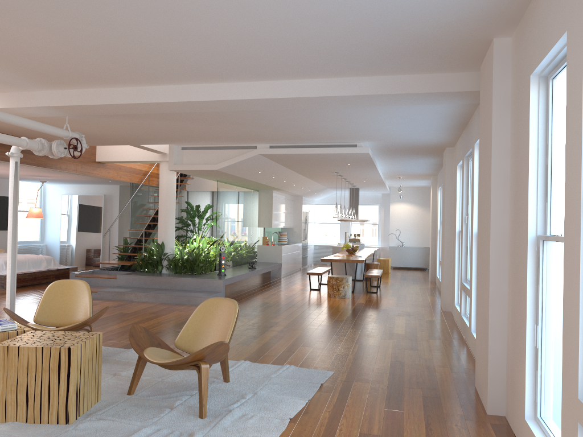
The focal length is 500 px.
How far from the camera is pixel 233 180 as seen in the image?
1039cm

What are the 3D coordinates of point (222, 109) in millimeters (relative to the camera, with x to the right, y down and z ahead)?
(-755, -1200, 5556)

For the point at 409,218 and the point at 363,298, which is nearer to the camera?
the point at 363,298

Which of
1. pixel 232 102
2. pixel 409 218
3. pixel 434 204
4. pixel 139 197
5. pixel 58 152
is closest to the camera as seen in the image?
pixel 232 102

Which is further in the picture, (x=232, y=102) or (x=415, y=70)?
(x=232, y=102)

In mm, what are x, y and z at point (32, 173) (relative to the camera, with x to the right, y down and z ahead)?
(-5569, -960, 10843)

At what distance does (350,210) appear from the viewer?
44.8 ft

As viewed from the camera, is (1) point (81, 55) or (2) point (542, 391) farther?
(1) point (81, 55)

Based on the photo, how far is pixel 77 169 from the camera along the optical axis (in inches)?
380

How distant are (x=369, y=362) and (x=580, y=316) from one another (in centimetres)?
315

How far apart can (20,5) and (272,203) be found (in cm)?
1002

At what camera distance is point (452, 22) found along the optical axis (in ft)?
11.5

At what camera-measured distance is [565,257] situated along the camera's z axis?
2372mm

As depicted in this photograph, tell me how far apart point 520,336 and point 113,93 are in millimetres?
4530

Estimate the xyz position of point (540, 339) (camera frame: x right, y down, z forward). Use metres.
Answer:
(1.51, 0.74, 3.06)

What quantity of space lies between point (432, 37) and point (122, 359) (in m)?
3.98

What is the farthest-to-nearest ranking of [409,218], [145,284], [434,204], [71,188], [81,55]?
[409,218]
[71,188]
[434,204]
[145,284]
[81,55]

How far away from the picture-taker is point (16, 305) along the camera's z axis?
26.3ft

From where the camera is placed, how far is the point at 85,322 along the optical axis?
187 inches

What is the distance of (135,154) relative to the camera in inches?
396

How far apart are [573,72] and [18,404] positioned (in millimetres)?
3811

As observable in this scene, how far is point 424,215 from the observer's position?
16787 mm

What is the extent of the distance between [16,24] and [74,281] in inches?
107
